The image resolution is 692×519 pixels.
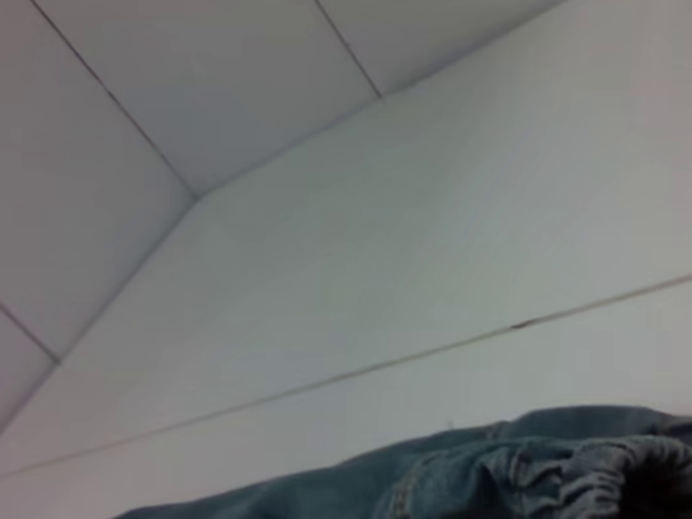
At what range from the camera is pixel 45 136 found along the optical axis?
1047 millimetres

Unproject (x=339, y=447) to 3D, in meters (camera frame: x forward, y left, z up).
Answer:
(0.453, 0.004, -0.111)

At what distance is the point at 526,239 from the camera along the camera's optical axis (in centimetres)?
50.6

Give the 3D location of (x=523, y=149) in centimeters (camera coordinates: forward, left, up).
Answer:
(62.3, -14.4, 8.9)

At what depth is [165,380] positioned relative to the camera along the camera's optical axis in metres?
0.73

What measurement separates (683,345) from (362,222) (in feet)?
1.35

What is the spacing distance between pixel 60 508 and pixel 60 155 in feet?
1.84

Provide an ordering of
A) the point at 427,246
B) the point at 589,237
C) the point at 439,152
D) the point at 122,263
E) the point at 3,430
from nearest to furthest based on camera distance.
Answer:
the point at 589,237, the point at 427,246, the point at 439,152, the point at 3,430, the point at 122,263

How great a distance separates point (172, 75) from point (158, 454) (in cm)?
64.3

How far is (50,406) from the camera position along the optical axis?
0.89 metres

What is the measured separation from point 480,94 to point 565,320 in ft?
1.50

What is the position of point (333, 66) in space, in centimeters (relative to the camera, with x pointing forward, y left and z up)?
(101.3, 1.7, 25.3)

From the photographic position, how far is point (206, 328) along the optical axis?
30.37 inches

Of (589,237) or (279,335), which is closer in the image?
(589,237)

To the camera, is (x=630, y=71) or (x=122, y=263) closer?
(x=630, y=71)

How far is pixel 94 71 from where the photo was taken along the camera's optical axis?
1.13 m

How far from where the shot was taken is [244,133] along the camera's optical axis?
43.96 inches

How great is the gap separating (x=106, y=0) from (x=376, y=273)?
66.1cm

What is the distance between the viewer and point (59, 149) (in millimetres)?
1059

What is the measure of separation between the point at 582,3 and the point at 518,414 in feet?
2.02

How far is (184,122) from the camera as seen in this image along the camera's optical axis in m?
1.13

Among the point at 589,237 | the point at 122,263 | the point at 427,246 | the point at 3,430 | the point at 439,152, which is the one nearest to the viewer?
the point at 589,237

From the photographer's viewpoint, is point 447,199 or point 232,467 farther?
point 447,199
